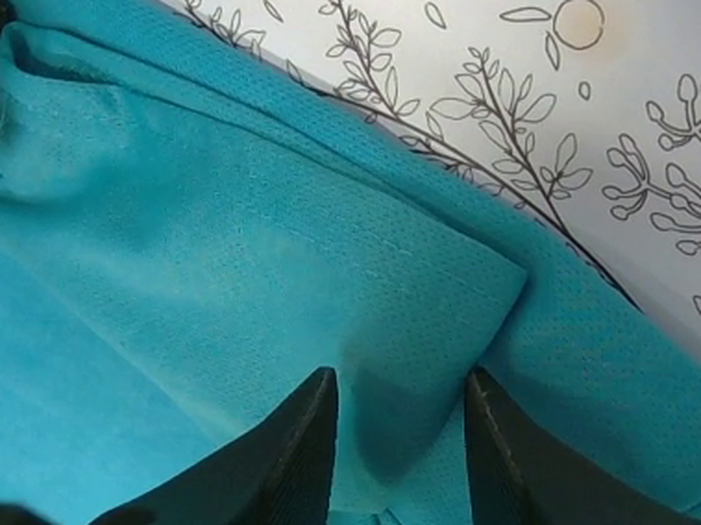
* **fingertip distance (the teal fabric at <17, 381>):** 167 mm.
